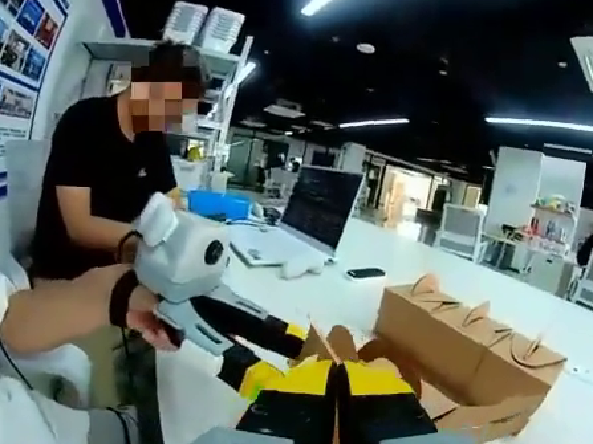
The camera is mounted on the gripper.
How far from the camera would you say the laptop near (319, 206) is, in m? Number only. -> 0.856
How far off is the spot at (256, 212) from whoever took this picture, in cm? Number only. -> 131.2
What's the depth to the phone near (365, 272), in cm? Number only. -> 68.3
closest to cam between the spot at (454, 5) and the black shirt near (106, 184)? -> black shirt near (106, 184)
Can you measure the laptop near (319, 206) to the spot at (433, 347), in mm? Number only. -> 597
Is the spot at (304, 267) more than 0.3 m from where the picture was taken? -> Yes.
